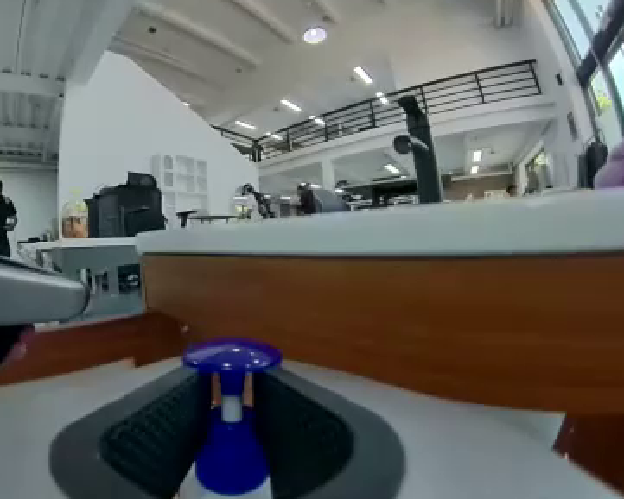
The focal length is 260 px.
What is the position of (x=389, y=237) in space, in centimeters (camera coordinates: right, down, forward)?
(4.1, -0.6, 14.2)

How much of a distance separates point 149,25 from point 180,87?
2708 mm

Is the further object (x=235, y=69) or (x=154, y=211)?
(x=235, y=69)

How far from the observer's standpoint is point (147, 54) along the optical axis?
517.8 centimetres

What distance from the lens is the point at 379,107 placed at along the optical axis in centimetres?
614.4

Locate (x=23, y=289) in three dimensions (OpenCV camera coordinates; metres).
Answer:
(-0.142, 0.024, 0.079)

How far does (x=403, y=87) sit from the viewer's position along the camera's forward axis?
5.602 metres

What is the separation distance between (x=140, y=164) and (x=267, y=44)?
584.4 centimetres

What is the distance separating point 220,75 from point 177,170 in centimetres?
572.5

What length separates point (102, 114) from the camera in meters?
2.500

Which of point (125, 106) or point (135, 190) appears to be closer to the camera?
point (135, 190)

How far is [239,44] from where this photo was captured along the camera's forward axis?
604.8 cm

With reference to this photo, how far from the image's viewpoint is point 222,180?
15.562ft

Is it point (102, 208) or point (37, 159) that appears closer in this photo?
point (102, 208)

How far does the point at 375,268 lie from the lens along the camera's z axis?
14.6 centimetres

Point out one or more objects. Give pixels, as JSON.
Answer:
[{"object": "blue-capped bottle", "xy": [232, 453]}]

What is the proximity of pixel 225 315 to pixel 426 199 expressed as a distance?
0.366 metres

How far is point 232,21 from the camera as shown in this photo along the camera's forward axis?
5.134 m
